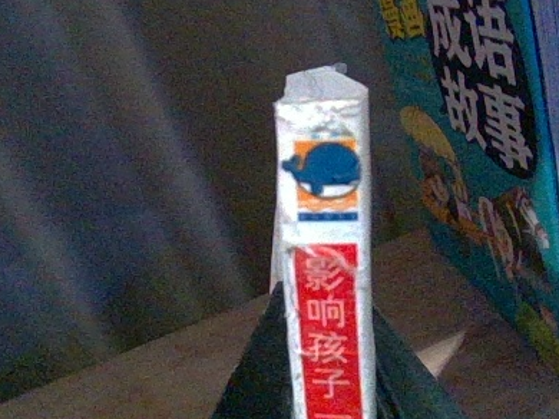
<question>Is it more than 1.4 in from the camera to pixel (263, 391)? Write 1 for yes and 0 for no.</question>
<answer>1</answer>
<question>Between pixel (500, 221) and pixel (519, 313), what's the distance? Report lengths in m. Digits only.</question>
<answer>0.058</answer>
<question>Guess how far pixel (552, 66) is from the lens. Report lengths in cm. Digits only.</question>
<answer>21.5</answer>
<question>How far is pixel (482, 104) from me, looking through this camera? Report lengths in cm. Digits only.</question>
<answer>26.6</answer>
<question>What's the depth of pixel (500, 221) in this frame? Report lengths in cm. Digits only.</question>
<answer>29.8</answer>
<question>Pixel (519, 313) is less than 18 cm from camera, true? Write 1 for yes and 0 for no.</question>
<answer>0</answer>
